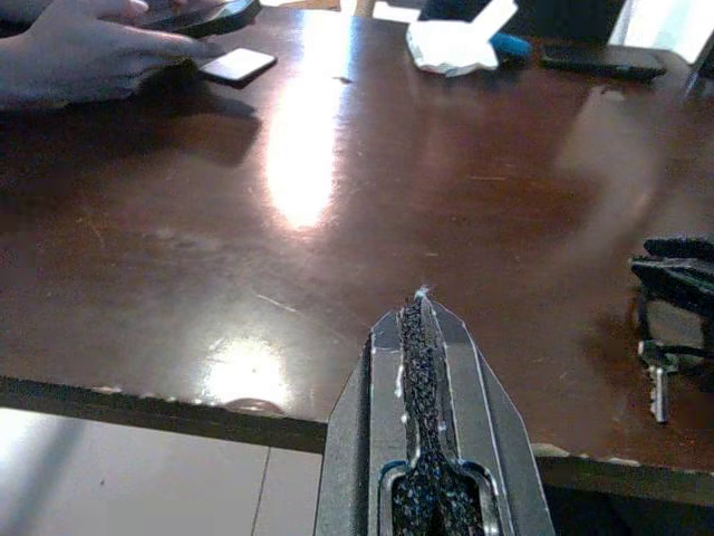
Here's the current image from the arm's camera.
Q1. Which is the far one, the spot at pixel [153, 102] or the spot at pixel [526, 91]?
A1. the spot at pixel [526, 91]

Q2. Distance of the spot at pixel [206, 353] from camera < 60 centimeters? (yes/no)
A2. yes

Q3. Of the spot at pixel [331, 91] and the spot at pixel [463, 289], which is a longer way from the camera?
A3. the spot at pixel [331, 91]

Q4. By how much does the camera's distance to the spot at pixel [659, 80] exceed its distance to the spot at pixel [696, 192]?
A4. around 20.4 centimeters

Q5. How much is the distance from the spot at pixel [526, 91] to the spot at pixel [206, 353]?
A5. around 48.1 centimeters

